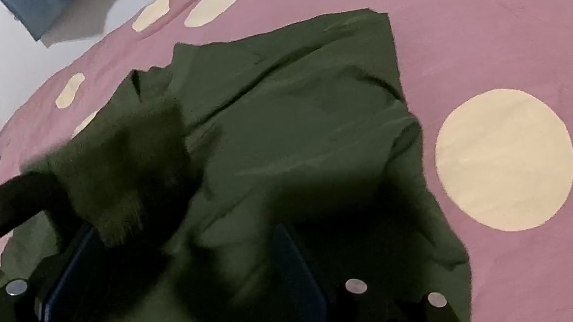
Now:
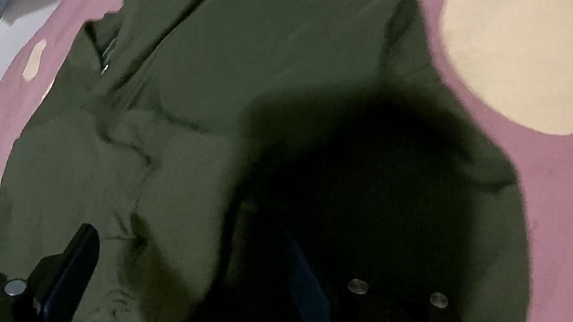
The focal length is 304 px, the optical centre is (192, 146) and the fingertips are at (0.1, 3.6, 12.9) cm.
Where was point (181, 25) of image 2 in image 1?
[233, 105]
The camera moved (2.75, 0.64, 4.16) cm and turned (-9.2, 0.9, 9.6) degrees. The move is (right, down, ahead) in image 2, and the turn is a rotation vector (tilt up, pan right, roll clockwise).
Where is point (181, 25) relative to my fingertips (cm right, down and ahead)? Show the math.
Same point in image 1: (233, 105)
Lens distortion: small
Without the rotation = (233, 105) rotated by (9.2, -0.9, -9.6) degrees = (218, 48)
Disparity in x = 218 − 181 = 37 px
Pixels from centre = 218 − 192 = 26 px
Depth = (focal length × move right − pixels from centre × move ahead) / disparity = (304 × 2.75 − 26 × 4.16) / 37 = (836 − 108.16) / 37 = 727.84 / 37 = 19.7 cm
Right of the camera ≈ -0.7 cm
Down from the camera ≈ -8.4 cm
Offset = (right, down, depth) − fingertips = (-0.7, -8.4, 19.7) − (0.1, 3.6, 12.9) = (-0.8, -12.0, 6.8) cm
Between the fingers? no
